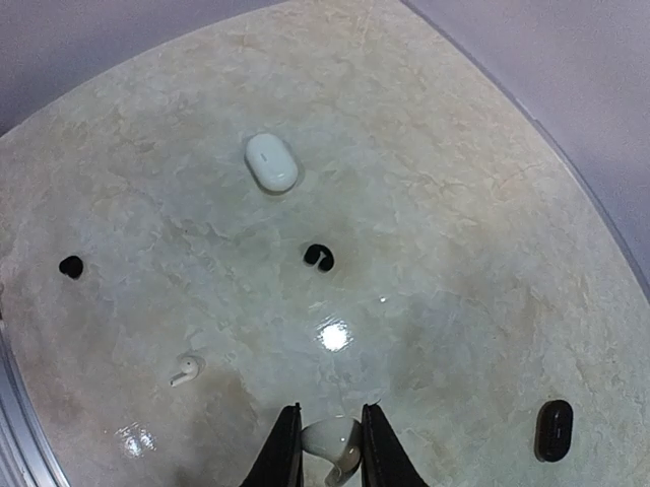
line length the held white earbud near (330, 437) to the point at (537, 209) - 395 mm
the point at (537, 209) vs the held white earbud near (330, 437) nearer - the held white earbud near (330, 437)
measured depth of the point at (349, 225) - 333 mm
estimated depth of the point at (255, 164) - 329 mm
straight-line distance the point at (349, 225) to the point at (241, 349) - 153 mm
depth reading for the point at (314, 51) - 418 mm
